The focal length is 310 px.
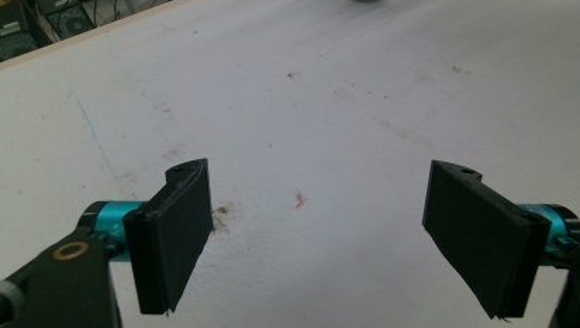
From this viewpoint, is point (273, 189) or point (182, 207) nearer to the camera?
point (182, 207)

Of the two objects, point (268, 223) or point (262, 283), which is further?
point (268, 223)

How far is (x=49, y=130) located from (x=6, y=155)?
0.036m

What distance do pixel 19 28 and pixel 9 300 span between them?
139.6cm

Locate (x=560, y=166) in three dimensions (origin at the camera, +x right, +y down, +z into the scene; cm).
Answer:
(17.5, 0.2, 19.7)

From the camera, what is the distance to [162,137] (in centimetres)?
24.7

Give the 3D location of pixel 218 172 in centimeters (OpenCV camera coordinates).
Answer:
(-5.1, 0.6, 21.7)

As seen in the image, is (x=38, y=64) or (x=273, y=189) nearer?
(x=273, y=189)

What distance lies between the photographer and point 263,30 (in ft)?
1.174

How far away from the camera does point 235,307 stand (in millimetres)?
156

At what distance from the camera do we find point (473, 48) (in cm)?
29.9

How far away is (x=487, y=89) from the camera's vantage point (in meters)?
0.254

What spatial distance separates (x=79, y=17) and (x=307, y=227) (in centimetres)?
143.4

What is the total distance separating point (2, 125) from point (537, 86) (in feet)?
1.540

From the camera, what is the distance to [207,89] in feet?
0.943

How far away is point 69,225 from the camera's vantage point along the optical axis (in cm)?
19.7

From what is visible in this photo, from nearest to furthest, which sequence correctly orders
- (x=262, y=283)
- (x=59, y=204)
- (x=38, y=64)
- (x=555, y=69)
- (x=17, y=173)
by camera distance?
(x=262, y=283)
(x=59, y=204)
(x=17, y=173)
(x=555, y=69)
(x=38, y=64)

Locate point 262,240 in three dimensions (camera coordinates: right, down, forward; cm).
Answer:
(-1.6, 4.5, 18.0)

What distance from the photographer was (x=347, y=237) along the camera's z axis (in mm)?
177

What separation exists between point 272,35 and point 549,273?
31.8cm

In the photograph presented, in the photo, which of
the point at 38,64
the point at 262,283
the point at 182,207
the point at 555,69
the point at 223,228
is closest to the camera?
the point at 182,207

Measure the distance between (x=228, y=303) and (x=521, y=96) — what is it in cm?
26.8

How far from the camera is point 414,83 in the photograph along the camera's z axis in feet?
0.878
